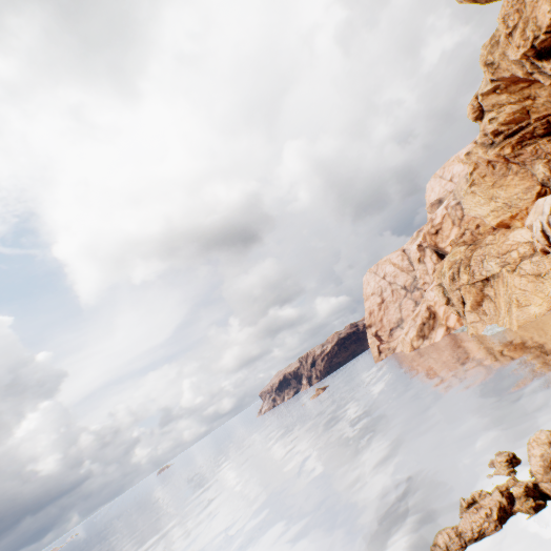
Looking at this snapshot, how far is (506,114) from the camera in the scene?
44.0m

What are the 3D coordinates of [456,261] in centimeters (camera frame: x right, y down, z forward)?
(3796, -300, 6733)

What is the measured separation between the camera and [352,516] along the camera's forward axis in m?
30.7

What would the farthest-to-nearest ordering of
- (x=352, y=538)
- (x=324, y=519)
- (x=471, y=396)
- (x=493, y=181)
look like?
1. (x=493, y=181)
2. (x=471, y=396)
3. (x=324, y=519)
4. (x=352, y=538)

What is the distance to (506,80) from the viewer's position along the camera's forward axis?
38.4 m

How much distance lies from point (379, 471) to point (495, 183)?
51.2 metres

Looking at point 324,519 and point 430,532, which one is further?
point 324,519

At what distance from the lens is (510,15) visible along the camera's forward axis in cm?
2994

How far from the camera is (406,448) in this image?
36257mm

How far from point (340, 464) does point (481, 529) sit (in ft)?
91.2

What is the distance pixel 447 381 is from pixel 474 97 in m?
42.2

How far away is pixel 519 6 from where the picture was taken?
28157 mm

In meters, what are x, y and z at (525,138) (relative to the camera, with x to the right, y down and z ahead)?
(35.74, -19.56, 45.13)

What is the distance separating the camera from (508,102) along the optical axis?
141 ft

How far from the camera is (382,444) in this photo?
41790 mm

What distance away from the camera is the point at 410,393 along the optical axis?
53.4m

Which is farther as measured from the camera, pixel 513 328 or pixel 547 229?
pixel 513 328

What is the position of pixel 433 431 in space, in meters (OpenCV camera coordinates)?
(17.31, 16.86, 35.70)

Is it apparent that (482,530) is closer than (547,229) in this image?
Yes

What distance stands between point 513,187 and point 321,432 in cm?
5718

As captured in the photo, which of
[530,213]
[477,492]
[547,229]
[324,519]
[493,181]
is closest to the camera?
[477,492]

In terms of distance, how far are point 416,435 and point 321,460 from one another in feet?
64.3

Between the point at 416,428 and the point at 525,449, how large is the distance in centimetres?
1676
